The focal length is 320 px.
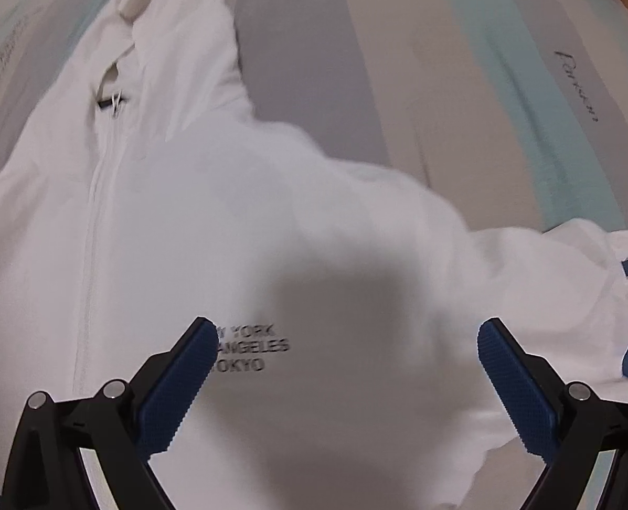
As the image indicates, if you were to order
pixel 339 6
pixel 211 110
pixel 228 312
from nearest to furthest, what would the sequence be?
pixel 228 312 < pixel 211 110 < pixel 339 6

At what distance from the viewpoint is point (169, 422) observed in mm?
75

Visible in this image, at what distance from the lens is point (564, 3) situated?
0.35m

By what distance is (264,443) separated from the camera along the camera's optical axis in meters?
0.16

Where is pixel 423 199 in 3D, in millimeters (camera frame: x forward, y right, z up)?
(183, 65, 33)

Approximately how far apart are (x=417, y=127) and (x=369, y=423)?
0.24 meters

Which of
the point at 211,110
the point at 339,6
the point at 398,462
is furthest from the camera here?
the point at 339,6

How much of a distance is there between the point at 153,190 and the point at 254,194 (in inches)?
3.29

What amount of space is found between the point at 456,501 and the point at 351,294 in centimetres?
14.2

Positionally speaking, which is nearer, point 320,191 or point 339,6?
point 320,191

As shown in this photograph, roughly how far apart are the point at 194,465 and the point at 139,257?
0.14 meters

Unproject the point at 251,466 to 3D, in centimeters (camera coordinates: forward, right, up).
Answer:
(15.6, -3.9, -12.2)

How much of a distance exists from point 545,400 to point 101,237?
27.2 centimetres

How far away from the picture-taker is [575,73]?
0.31 meters

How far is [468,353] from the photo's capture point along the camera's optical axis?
0.17 metres

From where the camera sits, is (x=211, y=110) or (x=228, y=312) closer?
(x=228, y=312)

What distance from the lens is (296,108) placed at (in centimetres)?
26.8

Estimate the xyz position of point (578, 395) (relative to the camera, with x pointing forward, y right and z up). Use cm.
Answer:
(5.6, 6.5, -3.8)

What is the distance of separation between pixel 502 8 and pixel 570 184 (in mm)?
326

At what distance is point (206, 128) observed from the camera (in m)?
0.22

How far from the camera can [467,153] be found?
0.26 m

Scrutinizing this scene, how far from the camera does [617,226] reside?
23.2 centimetres
